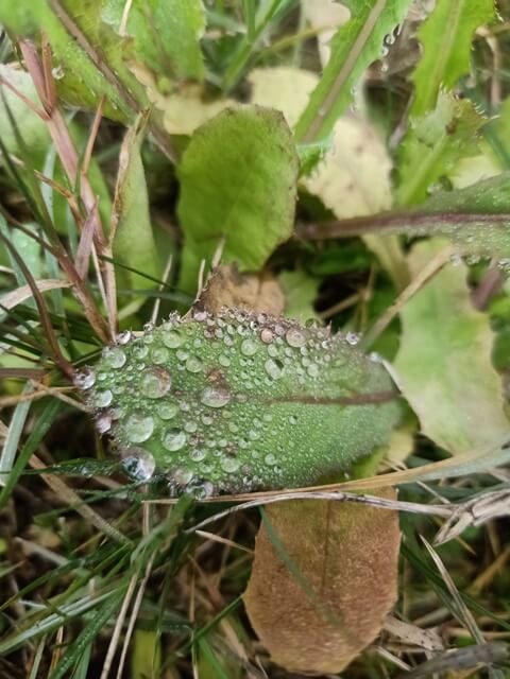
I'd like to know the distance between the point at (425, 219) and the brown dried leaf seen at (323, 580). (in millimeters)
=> ~71 mm
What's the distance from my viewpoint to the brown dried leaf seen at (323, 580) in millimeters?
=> ~189 mm
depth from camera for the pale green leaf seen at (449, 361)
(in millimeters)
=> ~210 mm
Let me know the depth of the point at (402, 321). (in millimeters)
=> ~215 mm
